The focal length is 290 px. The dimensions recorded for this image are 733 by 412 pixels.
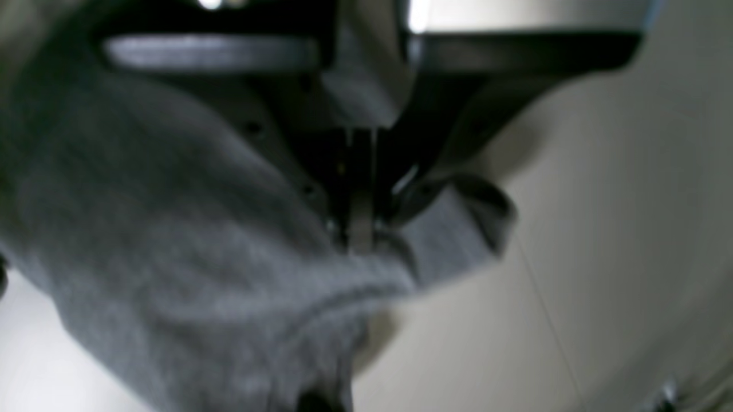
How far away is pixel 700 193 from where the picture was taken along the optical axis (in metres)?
0.291

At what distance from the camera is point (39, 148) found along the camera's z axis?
0.499 feet

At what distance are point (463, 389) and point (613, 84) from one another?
28.3 centimetres

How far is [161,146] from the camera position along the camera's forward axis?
0.548ft

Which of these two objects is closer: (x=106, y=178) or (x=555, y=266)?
(x=106, y=178)

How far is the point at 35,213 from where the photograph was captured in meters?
0.159

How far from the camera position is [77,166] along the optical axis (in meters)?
0.159

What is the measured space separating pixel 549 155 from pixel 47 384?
1.258 feet

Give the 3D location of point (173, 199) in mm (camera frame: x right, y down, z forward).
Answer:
(-110, -3, 173)

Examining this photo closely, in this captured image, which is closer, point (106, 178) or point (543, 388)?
point (106, 178)

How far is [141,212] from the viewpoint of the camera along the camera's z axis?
6.73 inches

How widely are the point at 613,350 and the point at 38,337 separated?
0.476 meters

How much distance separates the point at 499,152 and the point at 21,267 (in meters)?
0.306

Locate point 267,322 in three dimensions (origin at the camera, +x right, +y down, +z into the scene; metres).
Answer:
(-0.066, 0.079, 0.199)

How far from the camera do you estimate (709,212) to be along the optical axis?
30.2 centimetres

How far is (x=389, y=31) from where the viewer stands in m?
0.179

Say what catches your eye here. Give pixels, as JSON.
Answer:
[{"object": "T-shirt", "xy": [172, 258]}]
